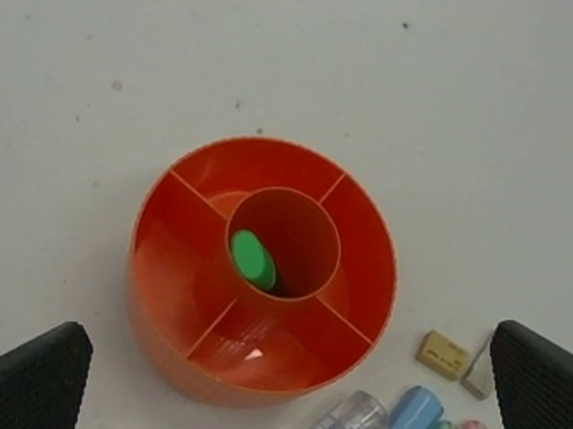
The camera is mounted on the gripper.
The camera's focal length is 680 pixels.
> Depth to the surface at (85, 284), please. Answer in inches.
approximately 16.9 in
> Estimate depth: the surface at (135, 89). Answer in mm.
approximately 506 mm
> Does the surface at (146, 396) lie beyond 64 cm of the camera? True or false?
false
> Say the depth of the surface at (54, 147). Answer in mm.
approximately 468 mm
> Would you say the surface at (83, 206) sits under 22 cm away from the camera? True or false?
false
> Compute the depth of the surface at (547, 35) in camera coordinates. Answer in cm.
approximately 66.1 cm
